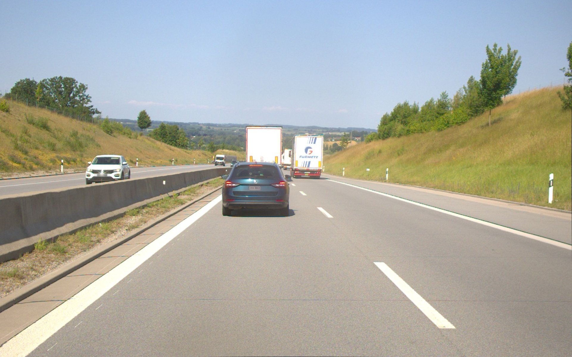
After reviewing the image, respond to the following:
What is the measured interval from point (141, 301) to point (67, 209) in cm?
779

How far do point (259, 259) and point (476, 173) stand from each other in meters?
46.2

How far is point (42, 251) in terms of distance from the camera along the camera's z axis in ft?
50.3

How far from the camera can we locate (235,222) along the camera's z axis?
79.3ft

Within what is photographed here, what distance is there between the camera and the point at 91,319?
956 cm

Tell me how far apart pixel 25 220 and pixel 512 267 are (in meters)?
7.18

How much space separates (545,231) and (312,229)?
5.14 metres

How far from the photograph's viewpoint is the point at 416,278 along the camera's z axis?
13214 millimetres

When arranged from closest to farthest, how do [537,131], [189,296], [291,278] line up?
[189,296] < [291,278] < [537,131]

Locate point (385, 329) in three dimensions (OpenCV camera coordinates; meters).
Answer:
(0.93, 1.40, 9.32)

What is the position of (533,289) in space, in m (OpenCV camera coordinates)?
(2.98, 1.36, 12.20)

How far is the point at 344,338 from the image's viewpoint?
8715 mm

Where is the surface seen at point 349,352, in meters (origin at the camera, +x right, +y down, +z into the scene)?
(0.52, 1.41, 8.11)

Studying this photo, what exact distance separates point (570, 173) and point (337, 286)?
32946 millimetres

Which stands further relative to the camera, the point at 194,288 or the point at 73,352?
the point at 194,288

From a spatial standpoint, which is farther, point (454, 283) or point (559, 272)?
point (559, 272)

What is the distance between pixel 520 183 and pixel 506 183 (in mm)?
721

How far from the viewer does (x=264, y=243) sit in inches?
722

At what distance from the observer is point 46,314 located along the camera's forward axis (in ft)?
33.0

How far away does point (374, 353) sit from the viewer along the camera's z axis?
811cm

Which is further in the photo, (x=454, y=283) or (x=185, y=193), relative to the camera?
(x=185, y=193)

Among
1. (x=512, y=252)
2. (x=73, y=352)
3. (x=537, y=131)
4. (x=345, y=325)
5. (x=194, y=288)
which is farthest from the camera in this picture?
(x=537, y=131)

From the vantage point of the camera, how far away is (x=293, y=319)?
9841 millimetres
